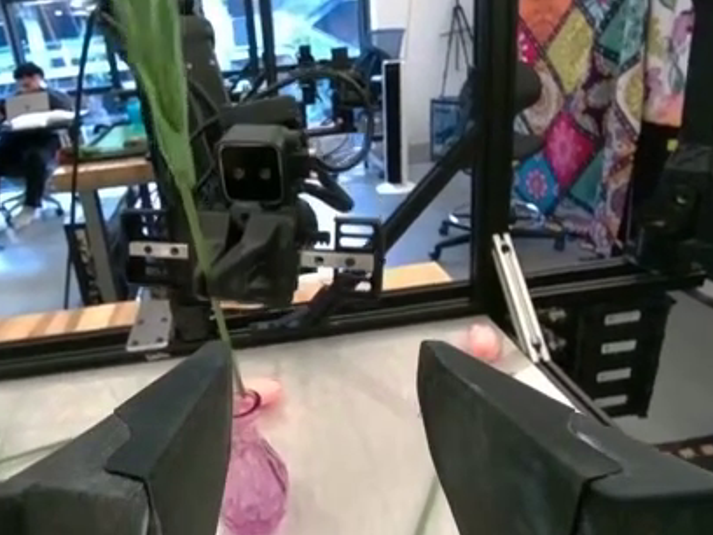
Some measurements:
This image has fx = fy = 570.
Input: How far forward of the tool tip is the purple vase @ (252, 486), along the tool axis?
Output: I'd say 233 millimeters.
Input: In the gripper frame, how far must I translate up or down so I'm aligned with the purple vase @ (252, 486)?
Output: Go 229 millimeters down.
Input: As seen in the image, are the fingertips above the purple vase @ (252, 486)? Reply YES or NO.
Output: YES.
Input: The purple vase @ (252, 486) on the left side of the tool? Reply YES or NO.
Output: YES
